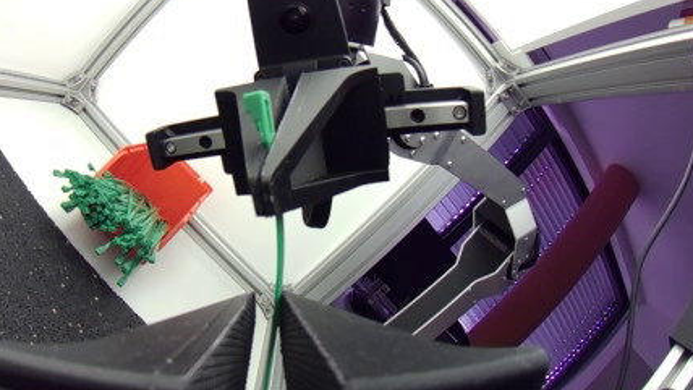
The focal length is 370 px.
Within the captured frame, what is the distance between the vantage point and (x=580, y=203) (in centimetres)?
274.8

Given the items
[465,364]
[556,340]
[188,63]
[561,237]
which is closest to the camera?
[465,364]

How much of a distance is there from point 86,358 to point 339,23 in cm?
17.0

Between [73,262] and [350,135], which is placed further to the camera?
[73,262]

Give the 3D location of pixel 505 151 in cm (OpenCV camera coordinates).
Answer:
(125.6, -33.3, 266.4)

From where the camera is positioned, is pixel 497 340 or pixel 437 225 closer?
pixel 497 340

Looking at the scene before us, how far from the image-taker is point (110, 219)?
0.367m

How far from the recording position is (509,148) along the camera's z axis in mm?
2665

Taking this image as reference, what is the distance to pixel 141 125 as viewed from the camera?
725 millimetres

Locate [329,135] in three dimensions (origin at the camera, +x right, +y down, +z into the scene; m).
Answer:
(-0.007, -0.025, 0.154)

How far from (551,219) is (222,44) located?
2876mm

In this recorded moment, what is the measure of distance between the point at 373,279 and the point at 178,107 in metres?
1.453

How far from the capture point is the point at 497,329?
2.163 metres

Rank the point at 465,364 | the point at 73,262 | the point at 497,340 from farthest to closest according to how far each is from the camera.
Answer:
the point at 497,340, the point at 73,262, the point at 465,364

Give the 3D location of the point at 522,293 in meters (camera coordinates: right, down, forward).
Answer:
(1.216, 0.640, 2.227)

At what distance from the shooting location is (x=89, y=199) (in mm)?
343

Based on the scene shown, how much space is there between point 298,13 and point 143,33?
29.25 inches

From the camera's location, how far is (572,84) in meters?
0.585

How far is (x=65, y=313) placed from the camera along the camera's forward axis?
0.280 meters

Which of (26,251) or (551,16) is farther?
(551,16)

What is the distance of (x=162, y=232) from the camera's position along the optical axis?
48.6 cm

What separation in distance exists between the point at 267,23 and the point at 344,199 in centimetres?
65.1

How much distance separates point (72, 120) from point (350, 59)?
0.740 m
